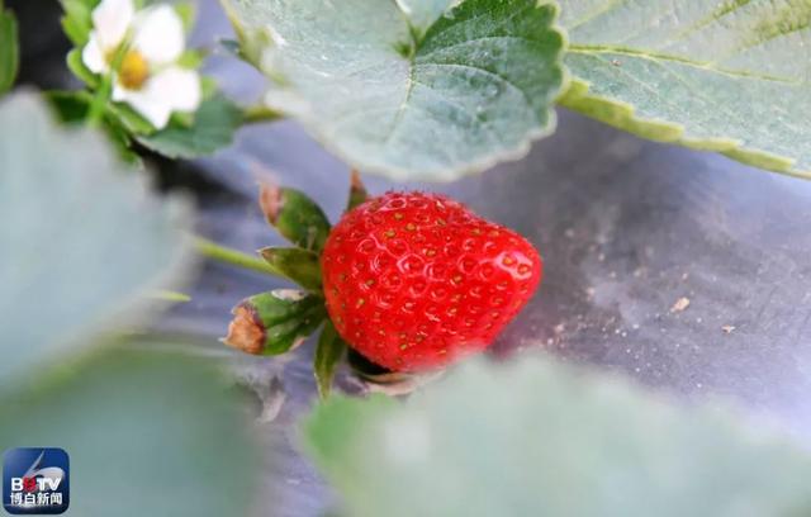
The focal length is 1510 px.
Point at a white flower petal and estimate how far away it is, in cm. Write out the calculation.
Pixel: (160, 36)
Opposite edges: (157, 5), (162, 63)
Size in the image = √((162 - 157)² + (63 - 5)²) = 58 px
Real size ≈ 1.2 cm
Distance from the camera = focal length × real size / size in the image = 1510 × 1.2 / 58 = 31.2 cm
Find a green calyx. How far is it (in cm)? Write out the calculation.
Pixel: (303, 270)
Opposite edges: (300, 191), (321, 397)
Size in the image = √((321 - 300)² + (397 - 191)²) = 207 px
Real size ≈ 3.9 cm
Distance from the camera = focal length × real size / size in the image = 1510 × 3.9 / 207 = 28.4 cm
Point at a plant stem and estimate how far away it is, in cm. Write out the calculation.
Pixel: (233, 257)
Opposite edges: (194, 242), (284, 276)
Size in the image = √((284 - 194)² + (276 - 242)²) = 96 px
Real size ≈ 1.9 cm
Distance from the camera = focal length × real size / size in the image = 1510 × 1.9 / 96 = 29.9 cm
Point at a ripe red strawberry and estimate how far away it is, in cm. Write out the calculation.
Pixel: (423, 279)
Opposite edges: (325, 279), (540, 279)
Size in the image = 540 - 325 = 215 px
Real size ≈ 3.9 cm
Distance from the camera = focal length × real size / size in the image = 1510 × 3.9 / 215 = 27.4 cm
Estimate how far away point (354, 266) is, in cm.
26.9
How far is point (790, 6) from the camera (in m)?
0.27
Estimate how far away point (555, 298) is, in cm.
29.7
